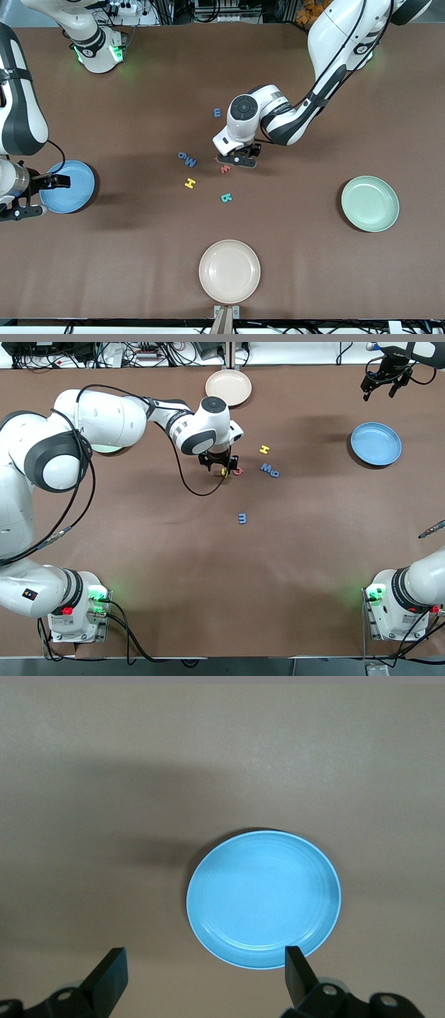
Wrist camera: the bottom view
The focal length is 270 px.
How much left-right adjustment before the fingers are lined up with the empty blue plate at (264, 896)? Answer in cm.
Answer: Probably 6.6cm to the right.
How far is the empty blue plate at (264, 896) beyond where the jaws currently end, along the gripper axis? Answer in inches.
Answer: I'd say 7.7in.
